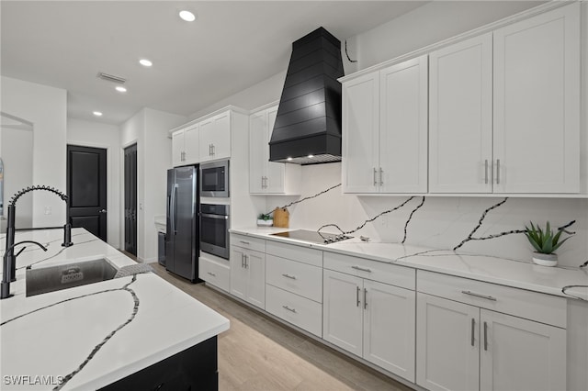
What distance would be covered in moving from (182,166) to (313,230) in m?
2.36

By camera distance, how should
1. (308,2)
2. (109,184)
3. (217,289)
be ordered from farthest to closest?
(109,184)
(217,289)
(308,2)

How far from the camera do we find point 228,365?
2.09 metres

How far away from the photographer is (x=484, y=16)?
79.0 inches

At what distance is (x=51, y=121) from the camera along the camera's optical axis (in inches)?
153

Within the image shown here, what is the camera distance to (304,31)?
2643 mm

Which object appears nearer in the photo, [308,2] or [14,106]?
[308,2]

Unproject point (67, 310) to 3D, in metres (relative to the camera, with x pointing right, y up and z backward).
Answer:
(-0.76, -0.39, -0.90)

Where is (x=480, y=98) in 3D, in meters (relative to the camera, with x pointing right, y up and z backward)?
(1.21, 0.63, -1.73)

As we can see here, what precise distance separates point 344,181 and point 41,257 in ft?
7.21

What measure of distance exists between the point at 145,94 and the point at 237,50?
2132 millimetres

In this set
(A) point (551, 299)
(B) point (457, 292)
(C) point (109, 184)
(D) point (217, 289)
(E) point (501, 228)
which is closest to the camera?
(A) point (551, 299)

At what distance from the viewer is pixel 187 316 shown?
870 millimetres

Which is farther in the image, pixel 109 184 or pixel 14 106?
pixel 109 184

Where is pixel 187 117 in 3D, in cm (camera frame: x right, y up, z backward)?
(-214, 157, -538)

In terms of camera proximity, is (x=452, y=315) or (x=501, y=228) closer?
(x=452, y=315)

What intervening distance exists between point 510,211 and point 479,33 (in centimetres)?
121

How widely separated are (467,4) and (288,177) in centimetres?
216

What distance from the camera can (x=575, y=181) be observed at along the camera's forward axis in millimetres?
1433

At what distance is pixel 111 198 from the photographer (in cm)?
585

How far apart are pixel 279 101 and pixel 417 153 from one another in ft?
5.30

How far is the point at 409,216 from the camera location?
92.1 inches

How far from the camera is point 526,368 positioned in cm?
137
